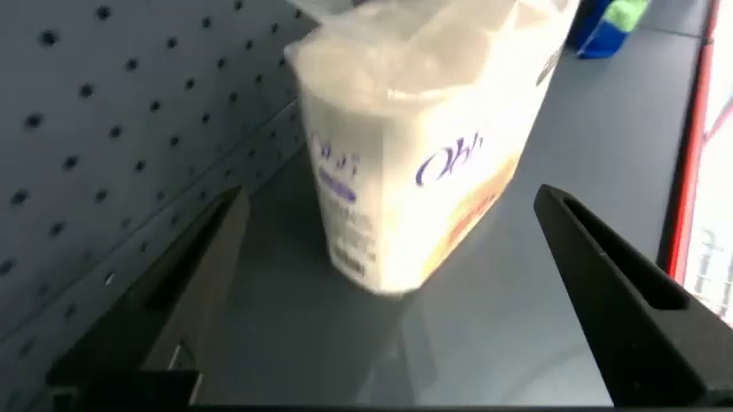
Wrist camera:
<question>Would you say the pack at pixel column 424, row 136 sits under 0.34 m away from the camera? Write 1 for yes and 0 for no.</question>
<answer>1</answer>
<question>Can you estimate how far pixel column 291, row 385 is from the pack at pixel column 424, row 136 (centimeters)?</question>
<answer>17.3 cm</answer>
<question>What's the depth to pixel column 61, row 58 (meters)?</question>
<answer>0.179 m</answer>
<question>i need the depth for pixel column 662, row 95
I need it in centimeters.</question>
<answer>37.2 cm</answer>
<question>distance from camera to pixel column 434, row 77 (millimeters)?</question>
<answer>139 mm</answer>
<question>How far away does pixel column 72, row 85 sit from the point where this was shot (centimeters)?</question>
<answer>18.6 cm</answer>
